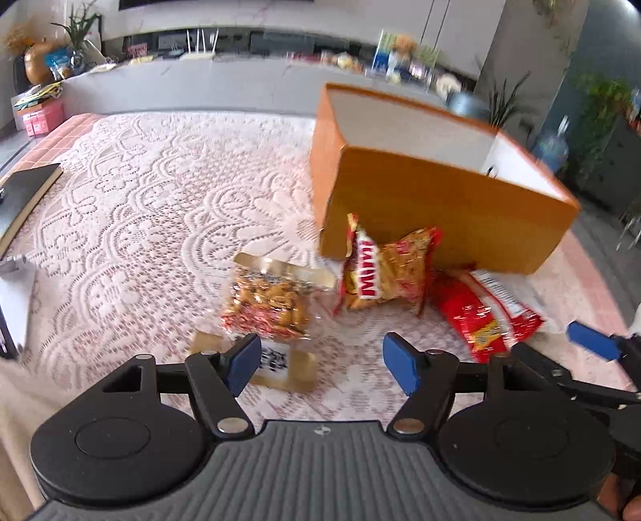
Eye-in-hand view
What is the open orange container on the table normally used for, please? Holding or storing items
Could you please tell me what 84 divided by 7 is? It is 12
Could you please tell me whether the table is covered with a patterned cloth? Yes, the table is covered with a lace-patterned cloth.
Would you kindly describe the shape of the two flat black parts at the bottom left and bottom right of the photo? They are round, like flat discs.
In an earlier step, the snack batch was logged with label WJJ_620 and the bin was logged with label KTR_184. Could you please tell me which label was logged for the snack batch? The snack batch was logged with label WJJ_620.
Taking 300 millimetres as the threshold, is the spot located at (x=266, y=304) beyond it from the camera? no
